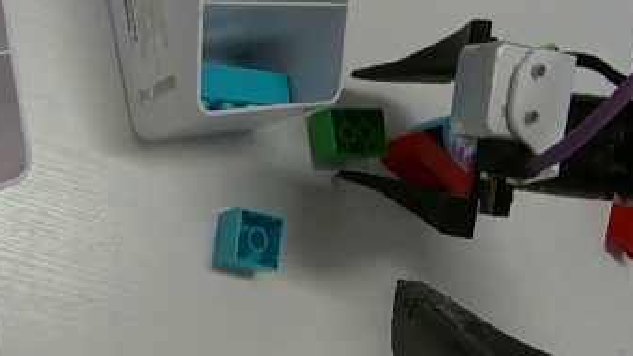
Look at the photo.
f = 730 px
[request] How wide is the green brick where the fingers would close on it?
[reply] 1.3 inches
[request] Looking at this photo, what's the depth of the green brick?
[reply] 18.8 inches
